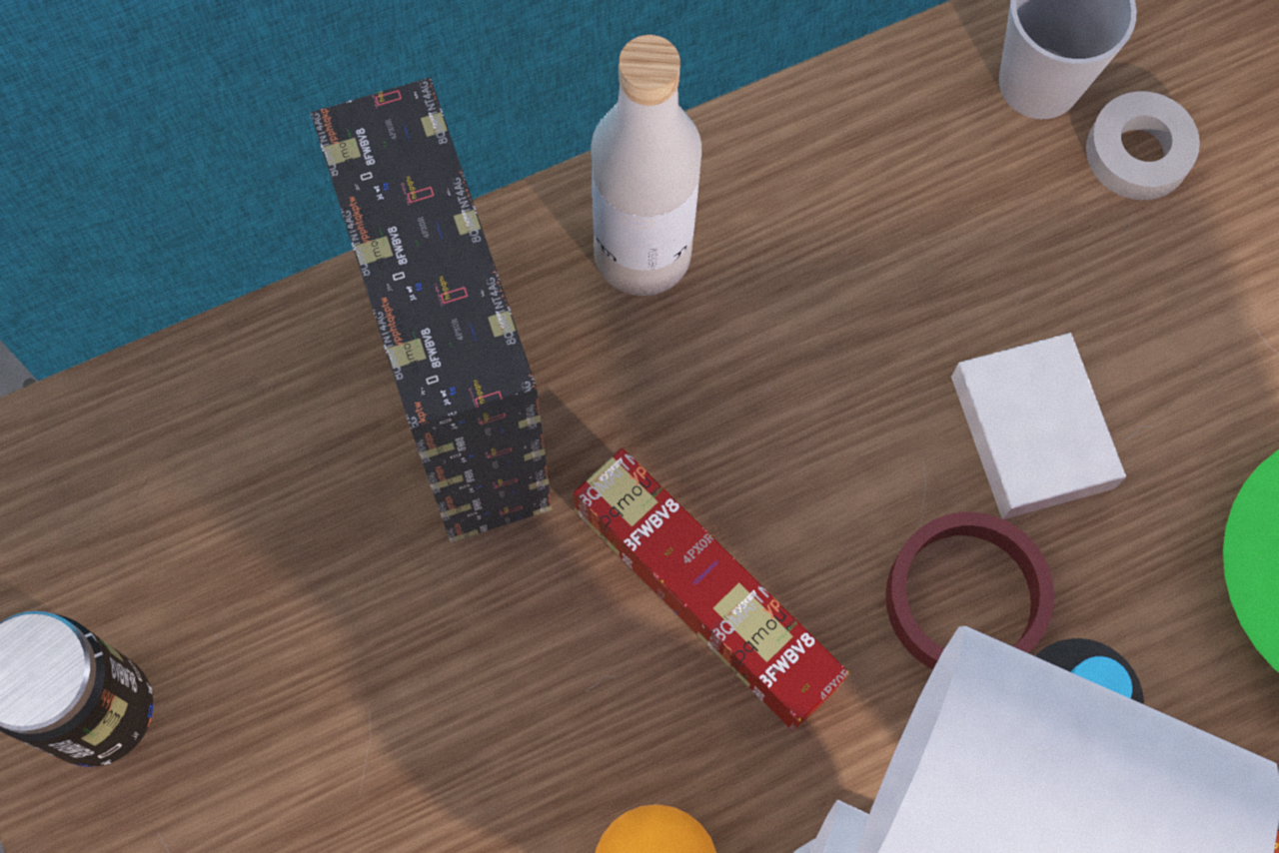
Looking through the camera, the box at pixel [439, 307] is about 856 mm away.
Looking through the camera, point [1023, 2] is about 1090 mm away.
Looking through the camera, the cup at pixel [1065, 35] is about 1128 mm away.
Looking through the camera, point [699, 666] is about 1023 mm away.
